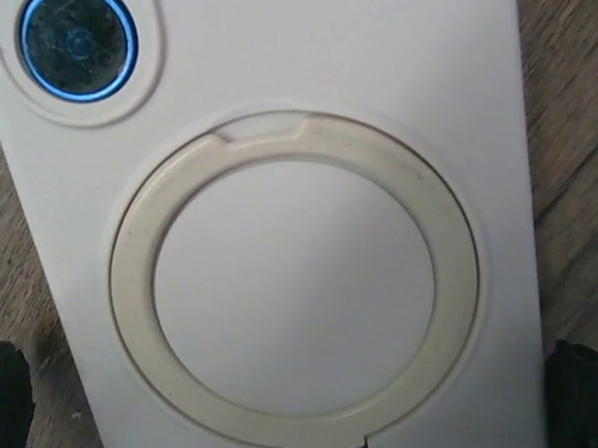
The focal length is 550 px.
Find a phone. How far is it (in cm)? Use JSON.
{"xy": [244, 48], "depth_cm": 7.5}
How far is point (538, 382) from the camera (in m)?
0.09
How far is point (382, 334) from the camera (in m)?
0.09
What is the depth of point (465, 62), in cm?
7.5
